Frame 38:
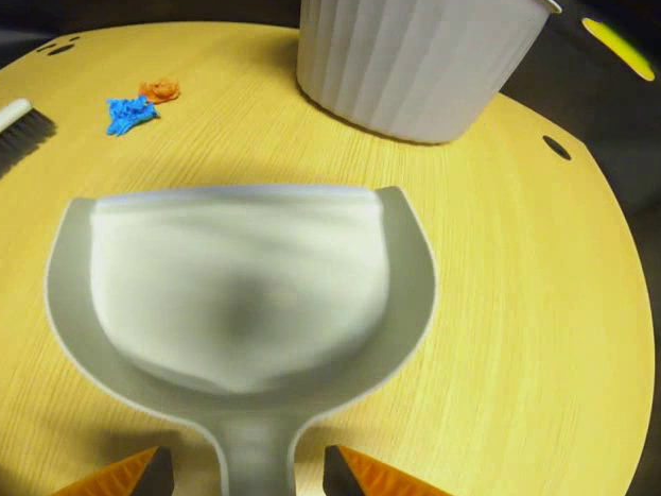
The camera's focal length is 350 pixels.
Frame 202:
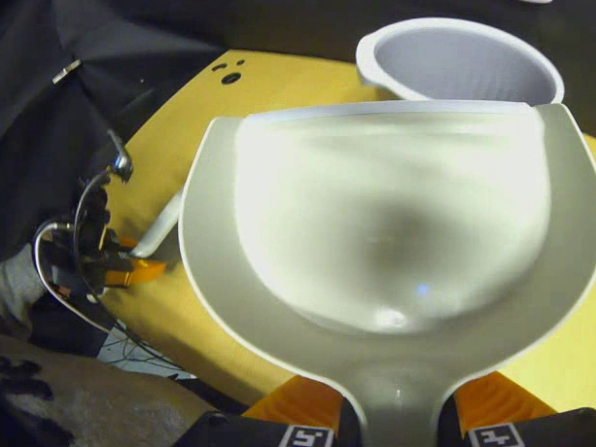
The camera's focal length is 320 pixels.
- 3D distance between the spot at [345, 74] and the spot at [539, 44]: 17.0 inches
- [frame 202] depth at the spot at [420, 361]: 4.1 inches
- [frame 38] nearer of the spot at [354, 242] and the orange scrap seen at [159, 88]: the spot at [354, 242]
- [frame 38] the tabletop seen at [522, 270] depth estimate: 10.1 inches
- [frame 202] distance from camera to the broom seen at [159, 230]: 18.3 inches
